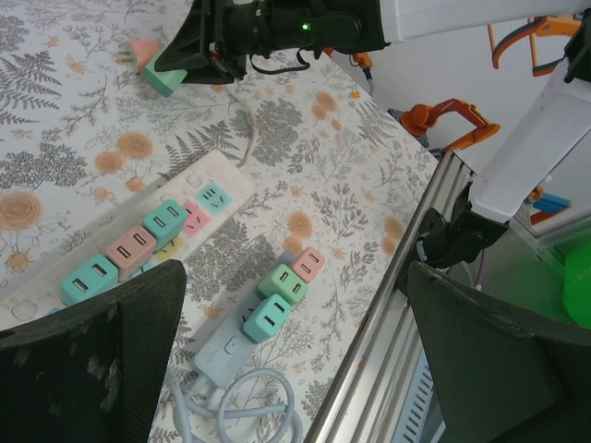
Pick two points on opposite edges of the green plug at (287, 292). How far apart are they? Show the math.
True size ≈ 4.3 cm
Opposite edges: (268, 273), (298, 303)
Apparent size = √((298 − 268)² + (303 − 273)²) = 42 px
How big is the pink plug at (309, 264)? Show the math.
True size ≈ 2.7 cm
Opposite edges: (299, 254), (317, 272)
Apparent size = √((317 − 299)² + (272 − 254)²) = 25 px
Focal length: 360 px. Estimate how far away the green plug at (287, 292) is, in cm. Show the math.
Depth = focal length × true size / apparent size = 360 × 4.3 / 42 = 36.9 cm
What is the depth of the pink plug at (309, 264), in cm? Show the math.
Depth = focal length × true size / apparent size = 360 × 2.7 / 25 = 38.9 cm
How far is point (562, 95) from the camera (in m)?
0.35
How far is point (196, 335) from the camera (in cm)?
38.3
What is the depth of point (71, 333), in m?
0.07
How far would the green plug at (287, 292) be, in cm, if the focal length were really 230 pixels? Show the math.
Depth = focal length × true size / apparent size = 230 × 4.3 / 42 = 23.5 cm
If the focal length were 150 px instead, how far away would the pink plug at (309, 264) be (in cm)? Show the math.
Depth = focal length × true size / apparent size = 150 × 2.7 / 25 = 16.2 cm
